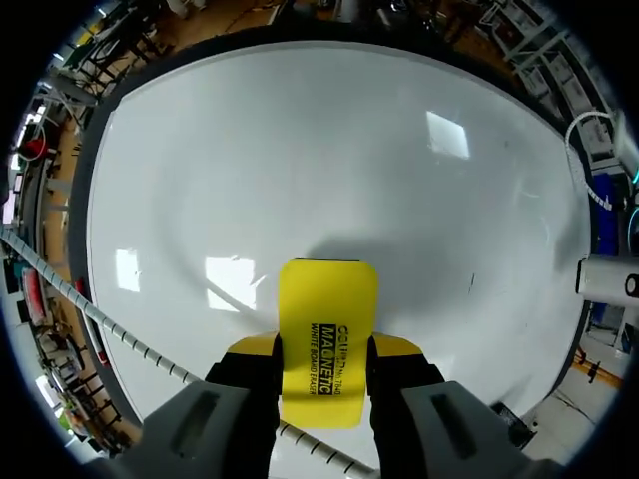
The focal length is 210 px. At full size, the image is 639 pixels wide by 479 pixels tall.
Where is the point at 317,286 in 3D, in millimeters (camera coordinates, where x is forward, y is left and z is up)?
(99, 4, -20)

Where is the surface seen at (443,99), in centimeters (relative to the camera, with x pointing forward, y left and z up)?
(14.4, -11.6, 14.1)

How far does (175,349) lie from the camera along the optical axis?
0.147 metres

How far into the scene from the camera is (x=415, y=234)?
0.485 feet

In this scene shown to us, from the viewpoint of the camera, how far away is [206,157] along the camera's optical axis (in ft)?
0.469

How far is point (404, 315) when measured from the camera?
0.150 meters

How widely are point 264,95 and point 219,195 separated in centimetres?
9.5

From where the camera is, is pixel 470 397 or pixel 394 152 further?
pixel 394 152

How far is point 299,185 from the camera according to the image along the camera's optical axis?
5.72 inches

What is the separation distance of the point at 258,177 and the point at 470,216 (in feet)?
0.578

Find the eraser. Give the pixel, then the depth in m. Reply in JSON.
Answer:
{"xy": [328, 300], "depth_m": 0.098}

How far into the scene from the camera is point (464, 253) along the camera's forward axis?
14.9 centimetres

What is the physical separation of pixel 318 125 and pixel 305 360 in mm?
159

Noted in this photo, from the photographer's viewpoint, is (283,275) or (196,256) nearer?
(283,275)

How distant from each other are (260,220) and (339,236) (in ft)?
0.191

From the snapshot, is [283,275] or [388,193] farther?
[388,193]

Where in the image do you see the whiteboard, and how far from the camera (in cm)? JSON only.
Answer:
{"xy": [301, 150], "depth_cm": 14.5}

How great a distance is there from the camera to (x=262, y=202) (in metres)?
0.145

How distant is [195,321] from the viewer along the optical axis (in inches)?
5.79
